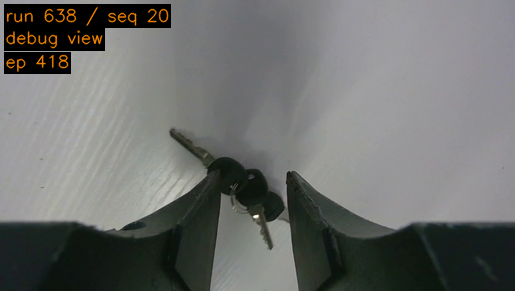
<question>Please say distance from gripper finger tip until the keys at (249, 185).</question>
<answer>0.7 inches</answer>
